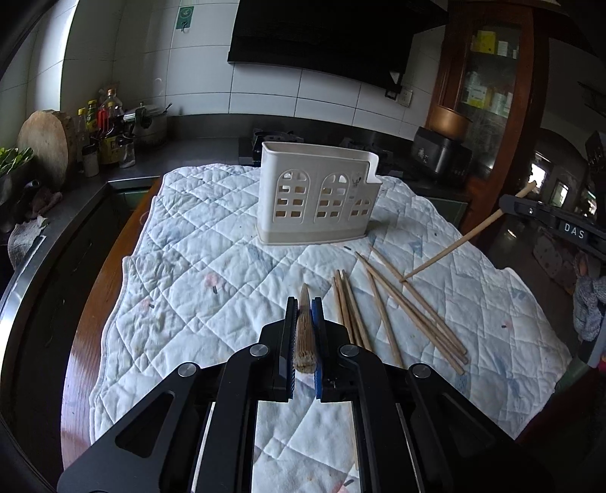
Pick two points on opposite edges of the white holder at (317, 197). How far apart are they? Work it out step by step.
Real size ≈ 15.6 cm
Edges: (315, 243), (322, 145)
Apparent size = sqrt((322 - 315)^2 + (243 - 145)^2) = 98 px
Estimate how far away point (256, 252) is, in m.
0.332
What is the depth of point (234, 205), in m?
0.432
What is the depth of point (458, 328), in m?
0.267
